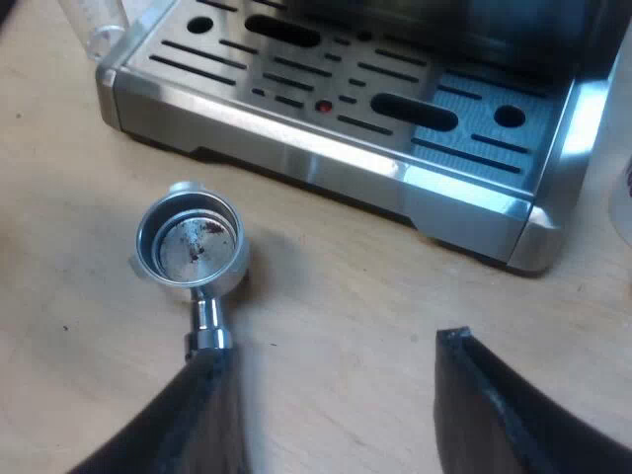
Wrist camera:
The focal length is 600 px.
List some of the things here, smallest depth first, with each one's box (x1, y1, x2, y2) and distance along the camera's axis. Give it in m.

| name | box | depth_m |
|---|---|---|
| metal portafilter | [136, 182, 249, 360] | 0.352 |
| silver espresso machine | [97, 0, 632, 272] | 0.372 |
| clear glass cup | [58, 0, 128, 61] | 0.467 |

